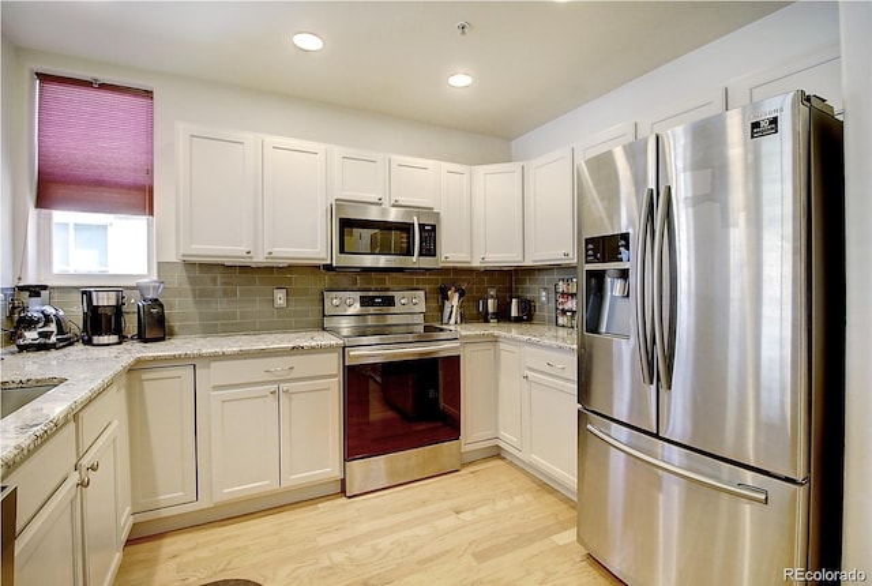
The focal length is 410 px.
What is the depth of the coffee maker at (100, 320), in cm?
220.1
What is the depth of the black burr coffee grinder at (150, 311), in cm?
232.2
